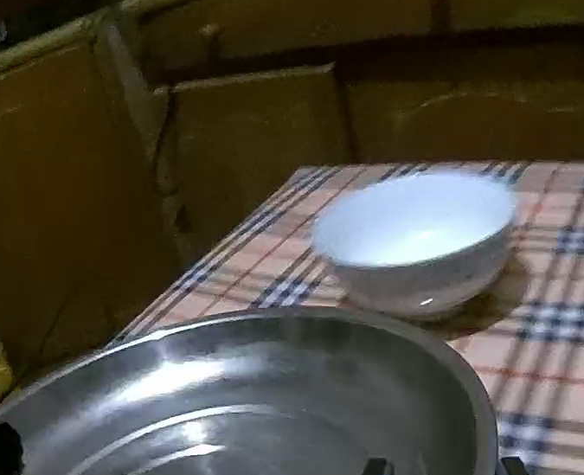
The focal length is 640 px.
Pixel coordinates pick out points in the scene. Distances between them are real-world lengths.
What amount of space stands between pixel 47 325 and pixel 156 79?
495 millimetres

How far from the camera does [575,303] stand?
36.9 cm

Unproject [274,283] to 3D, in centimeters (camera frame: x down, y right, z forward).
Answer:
(3.5, -1.3, 49.5)

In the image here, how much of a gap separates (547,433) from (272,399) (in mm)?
151

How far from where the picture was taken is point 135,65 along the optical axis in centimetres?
104.8

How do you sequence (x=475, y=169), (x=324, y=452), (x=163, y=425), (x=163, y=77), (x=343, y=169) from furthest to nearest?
1. (x=163, y=77)
2. (x=343, y=169)
3. (x=475, y=169)
4. (x=163, y=425)
5. (x=324, y=452)

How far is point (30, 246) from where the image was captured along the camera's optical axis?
1.099 m

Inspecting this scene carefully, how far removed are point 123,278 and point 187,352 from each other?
95.3cm

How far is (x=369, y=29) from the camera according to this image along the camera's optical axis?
0.752 meters

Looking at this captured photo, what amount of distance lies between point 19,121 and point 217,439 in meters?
0.951

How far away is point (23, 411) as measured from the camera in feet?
0.736

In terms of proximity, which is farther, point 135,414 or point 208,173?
point 208,173

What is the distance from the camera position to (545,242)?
443 millimetres

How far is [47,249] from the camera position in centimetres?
110.8

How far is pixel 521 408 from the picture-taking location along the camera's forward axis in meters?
0.308

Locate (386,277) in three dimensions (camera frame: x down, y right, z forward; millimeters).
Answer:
(22, 51, 348)

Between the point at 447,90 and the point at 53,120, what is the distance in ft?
2.137

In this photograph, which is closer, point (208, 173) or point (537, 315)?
point (537, 315)

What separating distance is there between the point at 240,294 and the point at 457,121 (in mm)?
406

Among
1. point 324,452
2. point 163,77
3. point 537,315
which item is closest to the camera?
point 324,452

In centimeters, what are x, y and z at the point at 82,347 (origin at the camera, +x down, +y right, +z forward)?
(19.8, -41.1, 119.2)

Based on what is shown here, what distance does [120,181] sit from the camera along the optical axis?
1090mm

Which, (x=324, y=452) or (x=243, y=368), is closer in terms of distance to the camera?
(x=324, y=452)
